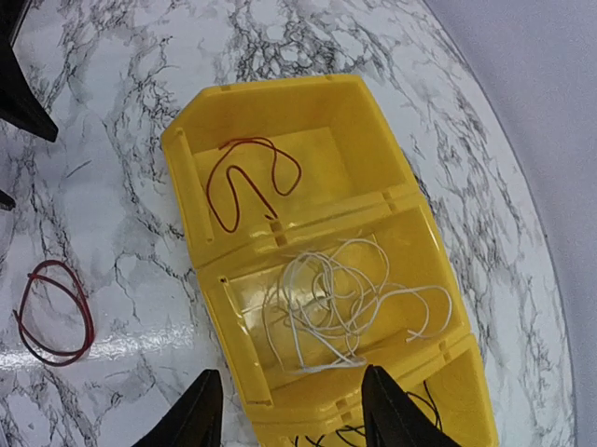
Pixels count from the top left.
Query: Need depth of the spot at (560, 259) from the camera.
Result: 38.3 centimetres
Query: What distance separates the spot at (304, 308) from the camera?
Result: 26.5 centimetres
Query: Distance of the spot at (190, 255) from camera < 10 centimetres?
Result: nope
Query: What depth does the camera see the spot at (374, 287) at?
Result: 28.4 centimetres
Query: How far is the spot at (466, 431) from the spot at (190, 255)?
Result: 27.6 centimetres
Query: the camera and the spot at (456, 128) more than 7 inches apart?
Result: yep
